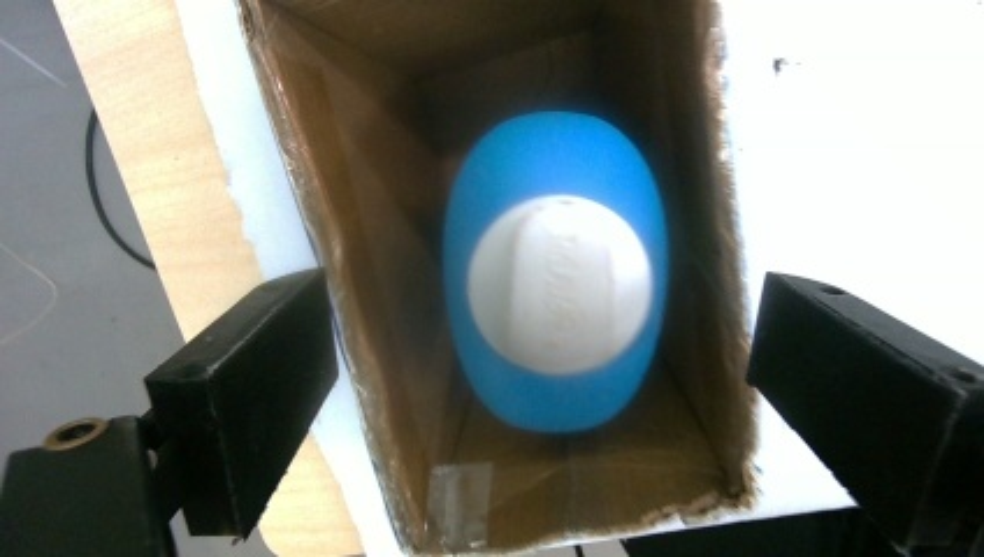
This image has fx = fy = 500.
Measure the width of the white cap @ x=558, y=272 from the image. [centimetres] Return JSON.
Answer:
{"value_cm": 3.3}
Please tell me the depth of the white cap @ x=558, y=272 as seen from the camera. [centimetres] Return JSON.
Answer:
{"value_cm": 8.5}
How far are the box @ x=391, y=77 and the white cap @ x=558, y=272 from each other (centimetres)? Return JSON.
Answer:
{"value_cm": 15.5}
